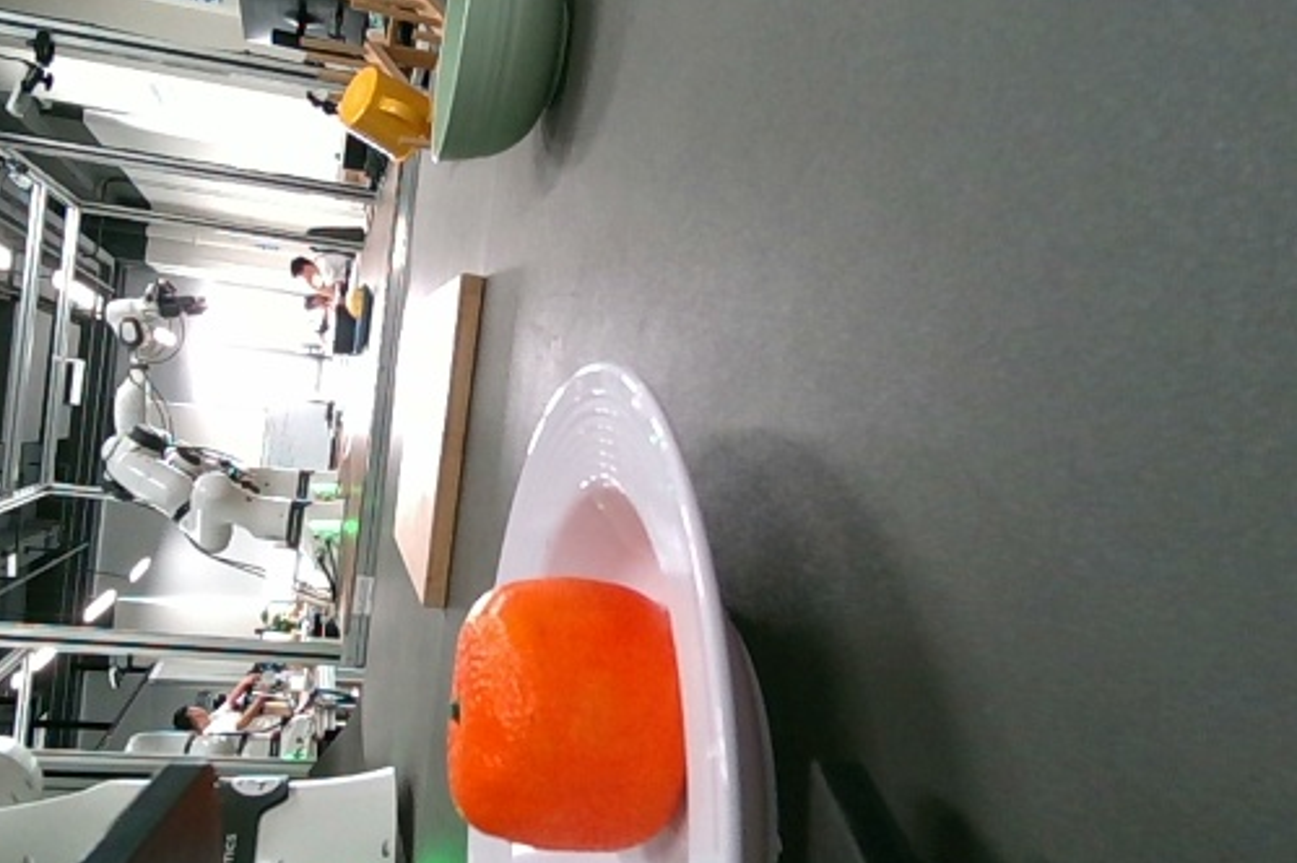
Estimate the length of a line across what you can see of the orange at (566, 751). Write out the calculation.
Real size ~ 6.3 cm
Opposite edges: (566, 578), (566, 848)
Apparent size = 848 - 578 = 270 px
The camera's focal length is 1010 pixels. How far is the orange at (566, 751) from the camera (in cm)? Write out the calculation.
Distance = focal length * real size / apparent size = 1010 * 6.3 / 270 = 23.6 cm
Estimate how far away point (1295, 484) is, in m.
0.11
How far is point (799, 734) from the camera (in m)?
0.21
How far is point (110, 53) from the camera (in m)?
1.95
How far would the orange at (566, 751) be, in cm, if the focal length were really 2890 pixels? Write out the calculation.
Distance = focal length * real size / apparent size = 2890 * 6.3 / 270 = 67.4 cm
